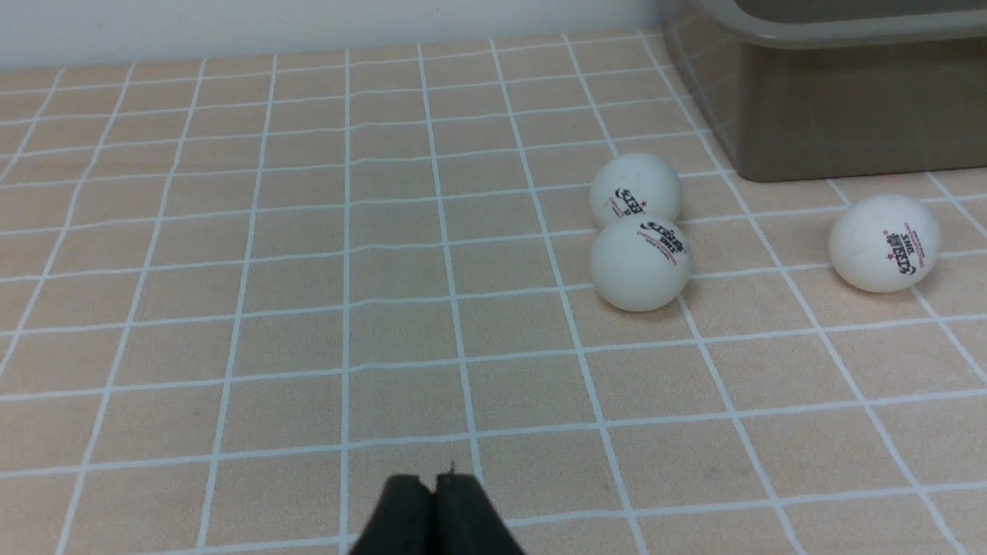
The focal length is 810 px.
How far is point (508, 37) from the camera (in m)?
0.544
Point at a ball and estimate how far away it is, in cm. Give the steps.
Position in the image: (885, 241)
Endpoints: (877, 196), (892, 290)
Size in the image = sqrt((892 - 877)^2 + (290 - 196)^2) = 95 px
Physical size ≈ 3.8 cm
Depth = focal length * physical size / size in the image = 810 * 3.8 / 95 = 32.4 cm
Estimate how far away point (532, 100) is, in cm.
48.0
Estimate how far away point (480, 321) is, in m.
0.344
